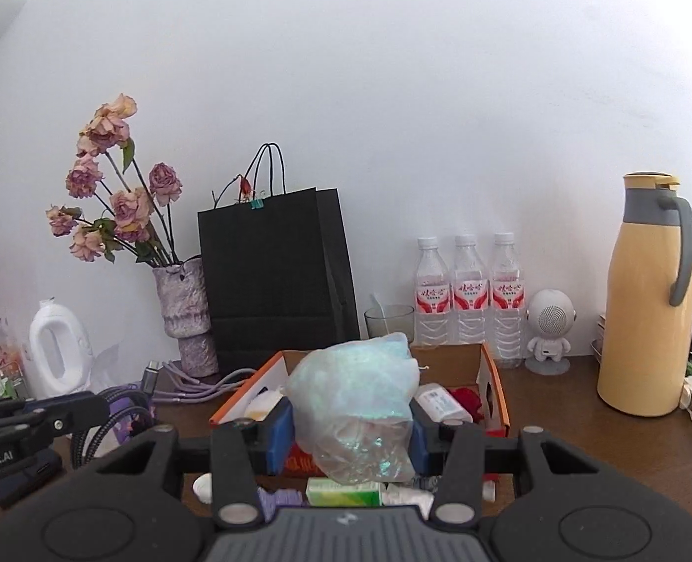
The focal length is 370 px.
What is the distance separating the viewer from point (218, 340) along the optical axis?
2.163 feet

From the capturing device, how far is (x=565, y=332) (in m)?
0.515

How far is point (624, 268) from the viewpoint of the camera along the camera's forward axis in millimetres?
369

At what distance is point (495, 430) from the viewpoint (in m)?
0.306

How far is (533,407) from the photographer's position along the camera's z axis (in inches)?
17.38

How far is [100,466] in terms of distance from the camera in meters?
0.061

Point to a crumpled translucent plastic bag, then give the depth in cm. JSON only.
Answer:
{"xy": [357, 407], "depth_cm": 11.5}

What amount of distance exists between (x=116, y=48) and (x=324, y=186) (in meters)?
0.796

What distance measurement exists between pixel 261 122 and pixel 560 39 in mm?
589

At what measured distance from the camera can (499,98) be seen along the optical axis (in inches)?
20.99

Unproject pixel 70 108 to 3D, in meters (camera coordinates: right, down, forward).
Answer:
(-0.864, -0.577, 0.828)

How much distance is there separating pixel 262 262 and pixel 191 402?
0.911 feet

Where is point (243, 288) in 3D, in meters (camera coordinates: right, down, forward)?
(-0.176, 0.012, 0.622)

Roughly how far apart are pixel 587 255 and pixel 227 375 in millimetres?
659

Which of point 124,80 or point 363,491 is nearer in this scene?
point 363,491

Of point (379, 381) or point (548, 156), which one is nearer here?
point (379, 381)

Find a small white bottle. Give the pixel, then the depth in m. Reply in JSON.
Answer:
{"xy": [442, 402], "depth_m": 0.376}

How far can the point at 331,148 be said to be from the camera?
2.089 feet
